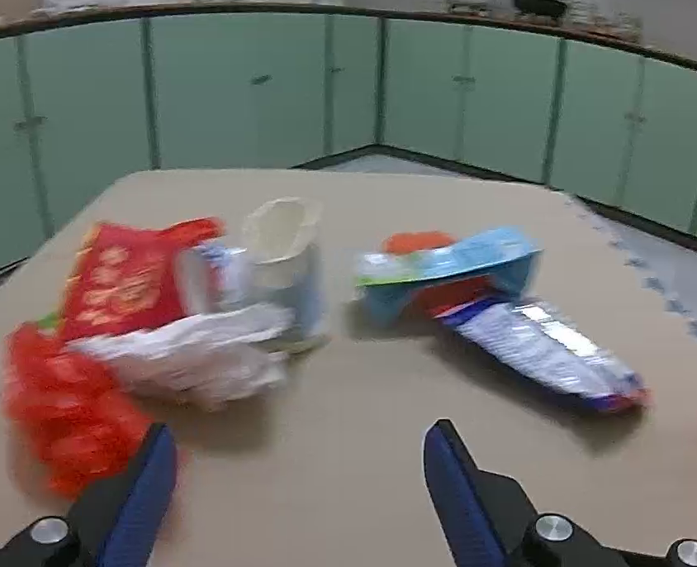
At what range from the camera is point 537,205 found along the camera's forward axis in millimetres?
543

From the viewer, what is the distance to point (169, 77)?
1.524 metres

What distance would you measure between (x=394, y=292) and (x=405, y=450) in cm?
10.7

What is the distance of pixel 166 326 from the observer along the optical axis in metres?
0.218

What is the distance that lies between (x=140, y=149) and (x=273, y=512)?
1.590 metres

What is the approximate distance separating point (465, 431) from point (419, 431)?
0.024 metres

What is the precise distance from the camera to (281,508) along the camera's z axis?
0.644ft

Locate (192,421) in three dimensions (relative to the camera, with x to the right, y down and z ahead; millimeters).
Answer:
(-77, 69, 237)

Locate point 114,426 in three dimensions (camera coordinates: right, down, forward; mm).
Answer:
(-85, 52, 166)

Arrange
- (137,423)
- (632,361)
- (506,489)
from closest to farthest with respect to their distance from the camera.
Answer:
(506,489), (137,423), (632,361)

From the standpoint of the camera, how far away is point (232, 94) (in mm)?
1763

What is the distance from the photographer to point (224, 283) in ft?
0.816

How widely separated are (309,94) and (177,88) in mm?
681

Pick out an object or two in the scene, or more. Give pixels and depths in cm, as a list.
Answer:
- white crumpled wrapper (201, 356): 21.3 cm
- blue-and-white snack bag (547, 351): 27.4 cm
- paper cup (284, 264): 24.5 cm
- blue carton (448, 269): 31.6 cm
- red packet (125, 280): 25.9 cm
- table (300, 561): 17.4 cm

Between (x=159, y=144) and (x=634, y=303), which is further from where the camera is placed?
(x=159, y=144)

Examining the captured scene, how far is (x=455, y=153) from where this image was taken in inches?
93.61

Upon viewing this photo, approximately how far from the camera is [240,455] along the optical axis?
22.1cm

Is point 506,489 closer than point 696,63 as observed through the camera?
Yes
